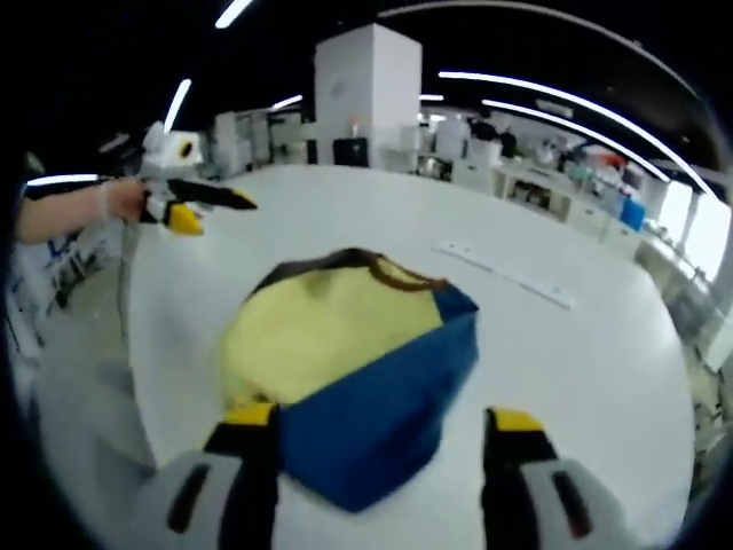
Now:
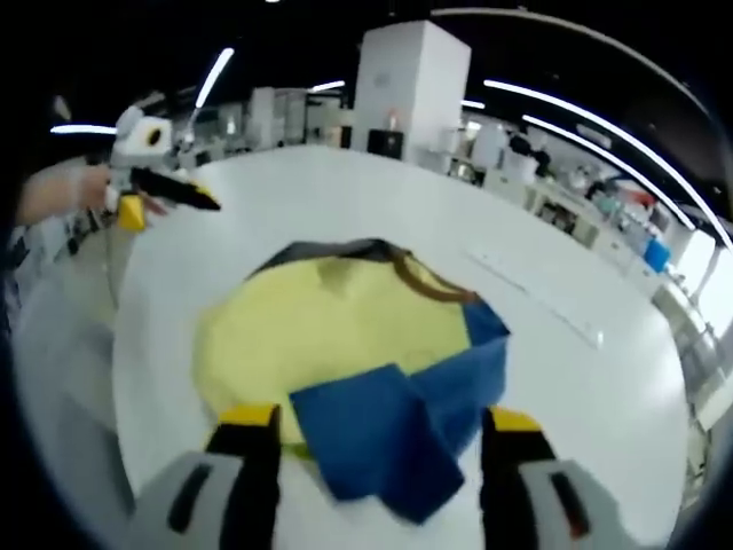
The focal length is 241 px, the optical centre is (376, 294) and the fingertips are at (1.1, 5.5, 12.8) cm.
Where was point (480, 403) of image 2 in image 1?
[456, 374]
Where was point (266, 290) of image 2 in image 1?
[263, 309]
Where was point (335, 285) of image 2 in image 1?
[321, 295]
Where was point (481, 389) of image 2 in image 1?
[455, 358]
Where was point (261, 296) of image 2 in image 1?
[260, 315]
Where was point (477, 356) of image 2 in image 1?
[448, 333]
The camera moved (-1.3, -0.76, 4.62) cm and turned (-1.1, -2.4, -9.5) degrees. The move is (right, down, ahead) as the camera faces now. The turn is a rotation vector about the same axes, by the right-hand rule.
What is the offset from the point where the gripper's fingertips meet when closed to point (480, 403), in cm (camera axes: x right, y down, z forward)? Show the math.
Match in image 1: (456, 374)
Lens distortion: too large to triangulate
Depth by eye: about 18.1 cm
Right of the camera: about 9.1 cm
Down from the camera: about 9.5 cm
From the fingertips = (right, down, depth) - fingertips = (9.1, 9.5, 18.1) - (1.1, 5.5, 12.8) = (8.0, 4.0, 5.3) cm
Between the fingers? no
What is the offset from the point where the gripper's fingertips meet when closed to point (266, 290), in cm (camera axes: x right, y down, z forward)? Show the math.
Match in image 1: (263, 309)
Lens distortion: too large to triangulate
Depth by eye: about 19.5 cm
Right of the camera: about -9.7 cm
Down from the camera: about -0.4 cm
From the fingertips = (right, down, depth) - fingertips = (-9.7, -0.4, 19.5) - (1.1, 5.5, 12.8) = (-10.8, -5.9, 6.7) cm
Between the fingers? no
